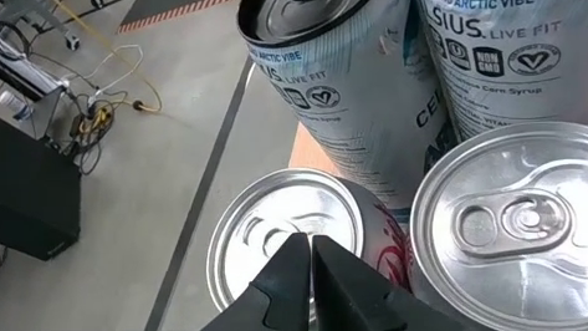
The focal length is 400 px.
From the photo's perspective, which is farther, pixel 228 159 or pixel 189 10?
pixel 189 10

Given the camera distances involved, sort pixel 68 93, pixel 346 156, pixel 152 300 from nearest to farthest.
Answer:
pixel 346 156 → pixel 152 300 → pixel 68 93

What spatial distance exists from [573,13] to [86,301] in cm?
212.2

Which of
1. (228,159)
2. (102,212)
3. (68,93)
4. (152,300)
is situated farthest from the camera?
(68,93)

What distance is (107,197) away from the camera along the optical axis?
215.1cm

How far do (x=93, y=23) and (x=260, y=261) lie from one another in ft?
13.40

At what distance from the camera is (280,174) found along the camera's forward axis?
0.13m

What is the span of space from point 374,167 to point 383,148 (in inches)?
0.45

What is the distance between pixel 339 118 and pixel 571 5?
67 millimetres

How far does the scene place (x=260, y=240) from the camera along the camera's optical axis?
123mm

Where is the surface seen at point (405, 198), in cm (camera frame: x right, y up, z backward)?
(4.9, -1.5, -18.0)

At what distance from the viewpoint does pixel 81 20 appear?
374.1 cm

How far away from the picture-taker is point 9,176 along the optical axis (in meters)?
1.88

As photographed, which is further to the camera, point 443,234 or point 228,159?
point 228,159

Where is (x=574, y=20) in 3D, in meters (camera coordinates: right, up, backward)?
(0.060, 0.031, -0.090)

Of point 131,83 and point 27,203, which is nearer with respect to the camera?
point 27,203

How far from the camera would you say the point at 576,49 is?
9.6 centimetres

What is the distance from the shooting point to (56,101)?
2835 mm

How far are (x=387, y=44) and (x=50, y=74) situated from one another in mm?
3821

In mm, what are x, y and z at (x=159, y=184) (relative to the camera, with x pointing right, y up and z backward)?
(-675, -97, -1986)

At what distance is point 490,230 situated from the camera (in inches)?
3.77

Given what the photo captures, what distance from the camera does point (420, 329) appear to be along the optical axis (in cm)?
5.9
